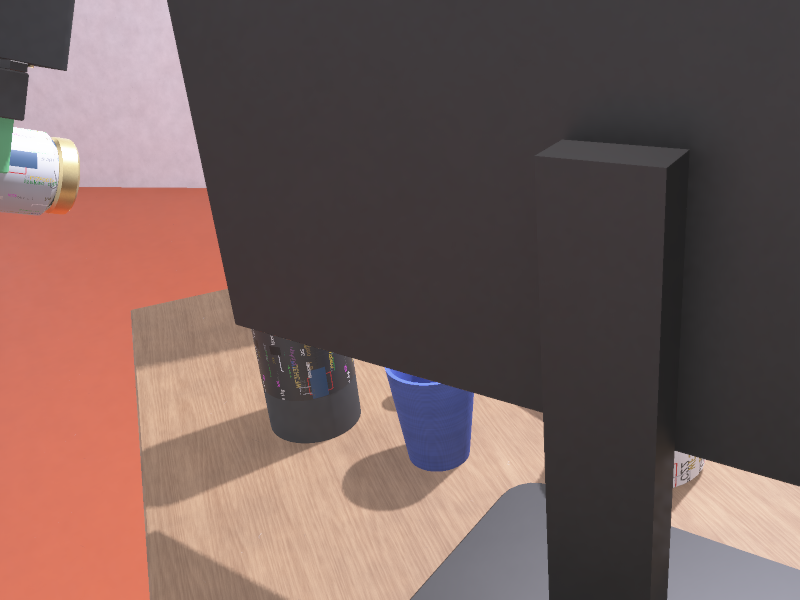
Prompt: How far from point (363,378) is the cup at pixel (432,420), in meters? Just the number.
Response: 0.168

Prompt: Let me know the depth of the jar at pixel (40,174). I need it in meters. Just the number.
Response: 0.589

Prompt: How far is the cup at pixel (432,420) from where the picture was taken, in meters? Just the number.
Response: 0.583

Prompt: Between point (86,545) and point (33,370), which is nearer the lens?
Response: point (86,545)

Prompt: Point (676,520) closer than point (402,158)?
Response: No

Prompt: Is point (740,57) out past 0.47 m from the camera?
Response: No

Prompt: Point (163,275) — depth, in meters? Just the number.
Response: 3.423

